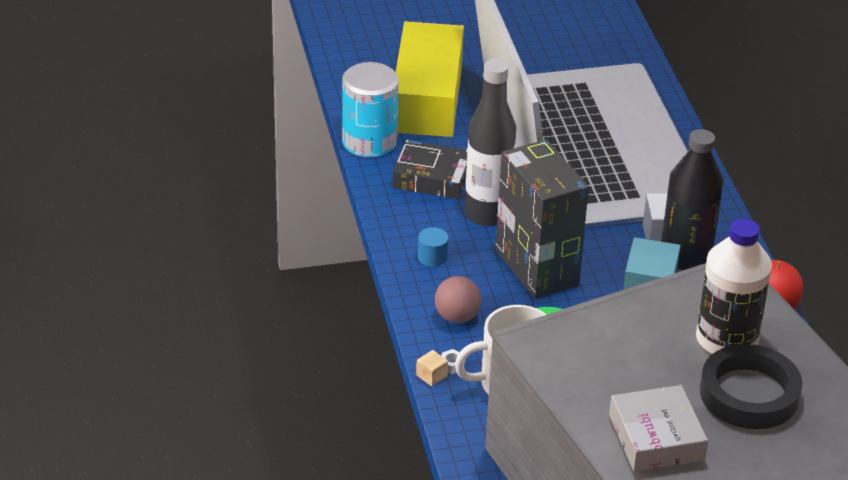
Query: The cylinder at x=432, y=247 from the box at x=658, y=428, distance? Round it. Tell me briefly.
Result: Somewhere around 0.6 meters.
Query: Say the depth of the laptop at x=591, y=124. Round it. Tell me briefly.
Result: Estimated at 2.8 meters.
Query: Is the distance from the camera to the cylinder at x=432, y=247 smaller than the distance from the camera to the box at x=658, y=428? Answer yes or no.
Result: No
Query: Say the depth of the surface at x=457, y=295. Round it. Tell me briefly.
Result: 2.5 meters, roughly.
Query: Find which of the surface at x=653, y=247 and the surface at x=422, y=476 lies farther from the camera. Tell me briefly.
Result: It would be the surface at x=422, y=476.
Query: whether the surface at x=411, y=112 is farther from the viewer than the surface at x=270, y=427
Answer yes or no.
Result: No
